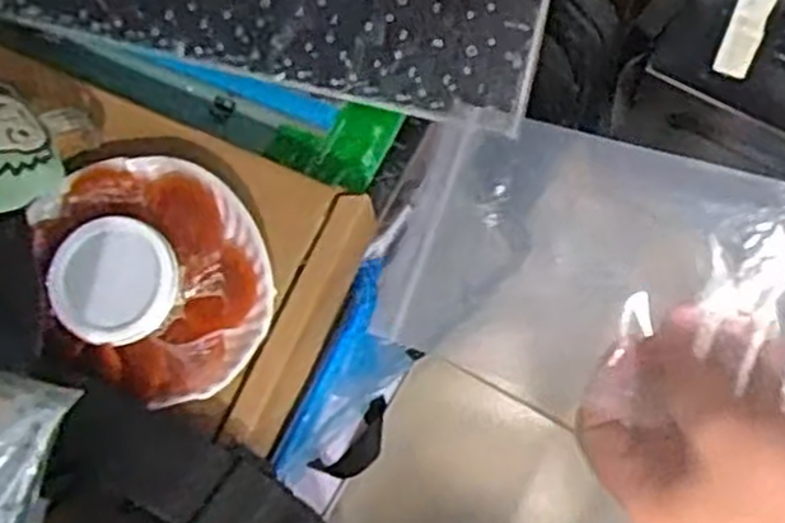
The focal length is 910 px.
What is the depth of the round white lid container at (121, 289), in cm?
41.4
